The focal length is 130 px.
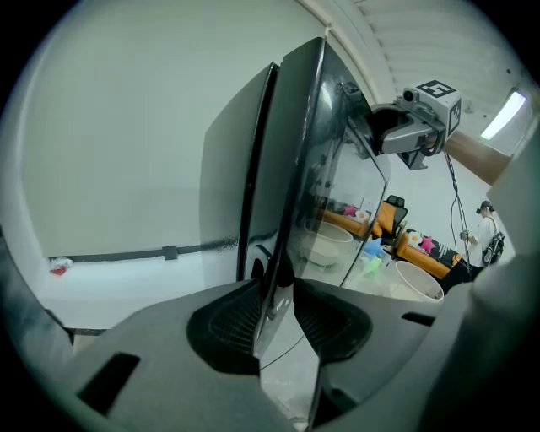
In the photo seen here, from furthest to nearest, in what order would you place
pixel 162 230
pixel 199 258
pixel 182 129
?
pixel 199 258
pixel 162 230
pixel 182 129

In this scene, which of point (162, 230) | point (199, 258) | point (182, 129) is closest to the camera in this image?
point (182, 129)

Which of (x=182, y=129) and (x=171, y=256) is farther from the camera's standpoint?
(x=171, y=256)

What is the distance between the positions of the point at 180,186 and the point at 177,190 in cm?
2.7

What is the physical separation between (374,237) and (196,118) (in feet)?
7.952

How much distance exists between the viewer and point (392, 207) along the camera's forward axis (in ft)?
5.281

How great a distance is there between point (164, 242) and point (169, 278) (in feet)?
0.671

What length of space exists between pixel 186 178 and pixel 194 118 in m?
0.284

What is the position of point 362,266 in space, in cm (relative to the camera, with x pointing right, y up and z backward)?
(104.6, -59.3, -128.3)

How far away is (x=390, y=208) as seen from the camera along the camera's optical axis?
5.318ft

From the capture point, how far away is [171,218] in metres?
0.563

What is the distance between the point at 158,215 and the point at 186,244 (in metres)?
0.238

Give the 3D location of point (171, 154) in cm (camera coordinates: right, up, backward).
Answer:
(-45.9, 27.7, -44.9)

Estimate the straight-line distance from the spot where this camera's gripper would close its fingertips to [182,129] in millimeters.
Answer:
682

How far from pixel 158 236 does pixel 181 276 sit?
25.6cm

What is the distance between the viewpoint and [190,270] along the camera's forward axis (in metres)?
0.634

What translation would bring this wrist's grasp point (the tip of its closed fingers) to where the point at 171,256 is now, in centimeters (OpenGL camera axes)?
(-62.5, -18.6, -52.0)

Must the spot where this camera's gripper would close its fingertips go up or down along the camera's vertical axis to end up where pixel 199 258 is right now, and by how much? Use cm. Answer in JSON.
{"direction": "down", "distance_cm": 21.1}

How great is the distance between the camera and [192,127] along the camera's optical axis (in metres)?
0.451

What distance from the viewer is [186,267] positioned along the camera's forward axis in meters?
0.639

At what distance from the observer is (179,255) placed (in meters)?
0.664

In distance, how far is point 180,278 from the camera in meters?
0.578

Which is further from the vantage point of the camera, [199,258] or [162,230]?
[199,258]

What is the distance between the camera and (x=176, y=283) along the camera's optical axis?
1.796 feet

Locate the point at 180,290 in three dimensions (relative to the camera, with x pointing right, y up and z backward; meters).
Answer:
(-0.498, -0.399, -0.536)

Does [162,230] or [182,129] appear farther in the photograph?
[162,230]
